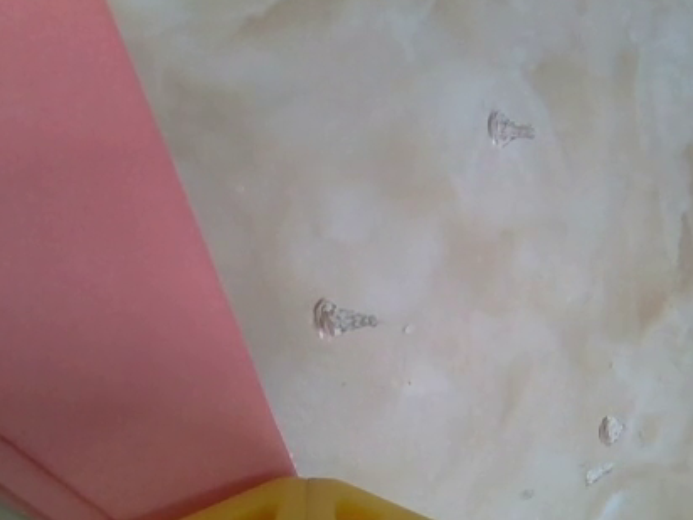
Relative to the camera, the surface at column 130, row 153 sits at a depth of 3.1 inches.
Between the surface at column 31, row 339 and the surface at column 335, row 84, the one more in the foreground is the surface at column 31, row 339.
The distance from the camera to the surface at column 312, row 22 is 3.9 inches.
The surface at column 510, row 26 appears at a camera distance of 5.1 inches.
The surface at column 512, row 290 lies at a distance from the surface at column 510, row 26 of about 2.0 inches.
